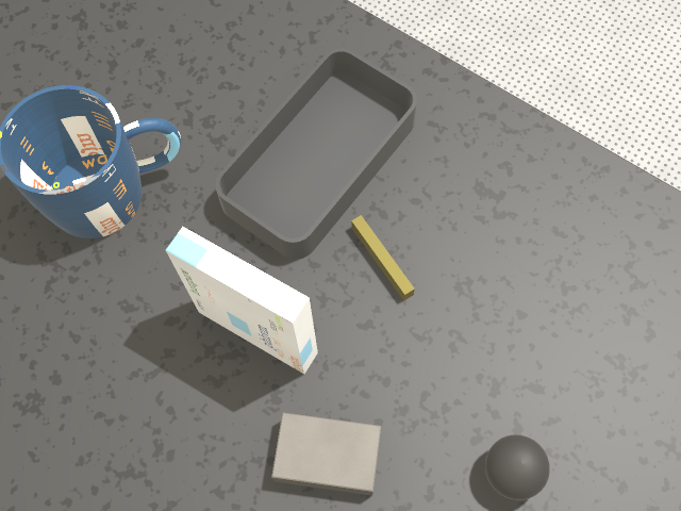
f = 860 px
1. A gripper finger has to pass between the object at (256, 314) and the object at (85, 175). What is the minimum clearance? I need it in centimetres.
8.5 centimetres.
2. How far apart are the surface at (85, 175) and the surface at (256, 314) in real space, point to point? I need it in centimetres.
23.0 centimetres.
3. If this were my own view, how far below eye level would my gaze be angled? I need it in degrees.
68 deg.
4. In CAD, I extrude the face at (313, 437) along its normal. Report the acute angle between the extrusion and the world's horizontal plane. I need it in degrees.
90 deg.
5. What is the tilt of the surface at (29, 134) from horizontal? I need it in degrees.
88 deg.
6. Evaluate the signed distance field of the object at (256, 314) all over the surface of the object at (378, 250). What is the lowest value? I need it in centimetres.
7.6 centimetres.
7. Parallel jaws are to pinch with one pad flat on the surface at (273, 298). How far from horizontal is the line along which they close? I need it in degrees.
90 deg.
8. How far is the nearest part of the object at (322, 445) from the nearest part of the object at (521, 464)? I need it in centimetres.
7.3 centimetres.
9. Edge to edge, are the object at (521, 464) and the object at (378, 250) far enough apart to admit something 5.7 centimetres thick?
Yes.
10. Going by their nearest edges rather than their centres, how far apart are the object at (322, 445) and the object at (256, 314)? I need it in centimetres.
3.4 centimetres.
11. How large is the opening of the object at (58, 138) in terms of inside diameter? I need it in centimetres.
8.1 centimetres.
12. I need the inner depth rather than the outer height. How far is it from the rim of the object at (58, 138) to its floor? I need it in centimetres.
8.6 centimetres.
